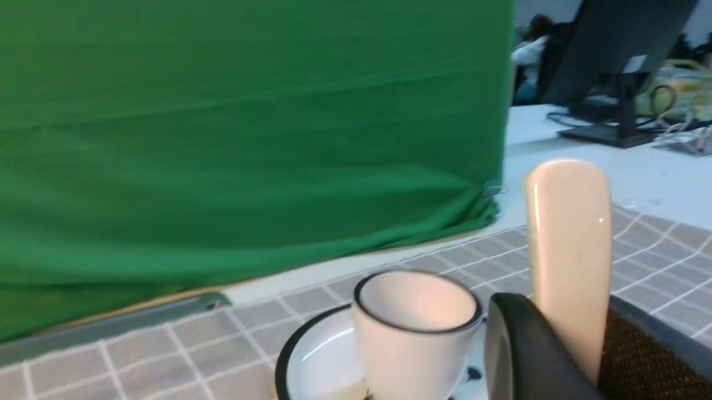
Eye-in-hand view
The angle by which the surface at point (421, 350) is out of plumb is 7 deg.
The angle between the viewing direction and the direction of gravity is 70 deg.
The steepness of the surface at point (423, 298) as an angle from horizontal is 47 deg.
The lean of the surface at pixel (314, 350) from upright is 66 deg.
